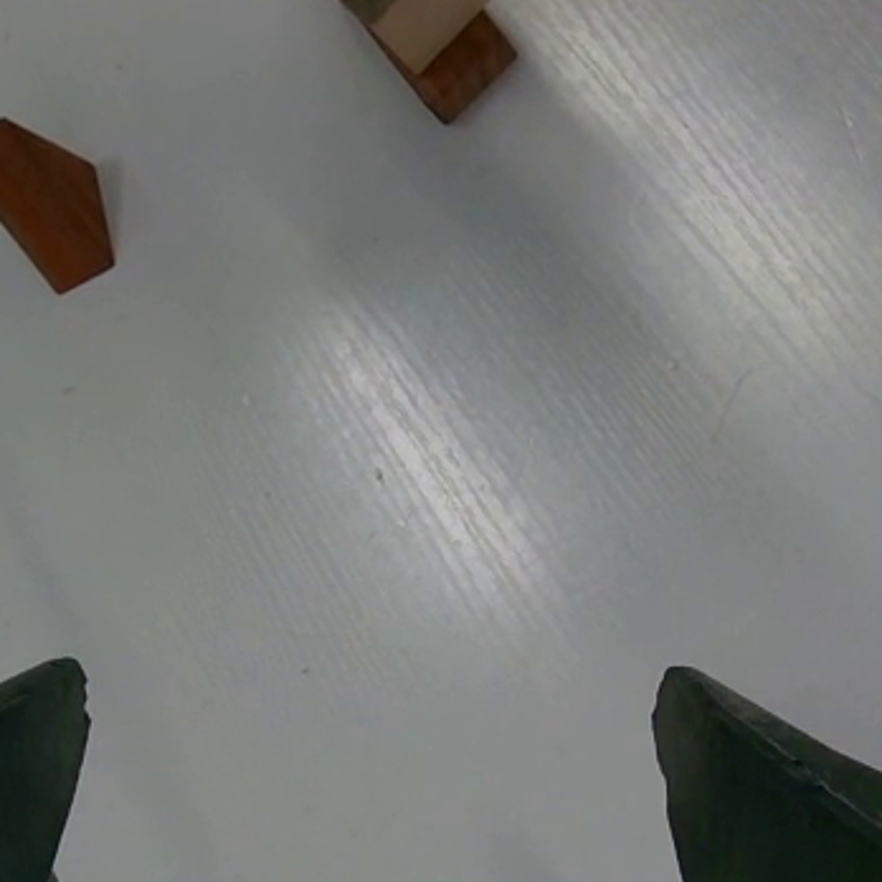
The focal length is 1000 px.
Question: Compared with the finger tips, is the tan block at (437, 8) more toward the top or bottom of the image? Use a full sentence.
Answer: The tan block at (437, 8) is nearer the top of the image than the finger tips.

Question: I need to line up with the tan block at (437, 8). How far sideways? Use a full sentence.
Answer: I need to move sideways to line up with the tan block at (437, 8), and the move is 0.013 meters to the right.

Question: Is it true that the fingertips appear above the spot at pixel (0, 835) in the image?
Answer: Yes.

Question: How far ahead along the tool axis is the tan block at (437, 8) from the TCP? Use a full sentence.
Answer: In the pointing direction, the distance still to close between the jaws and the tan block at (437, 8) is 0.213 meters.

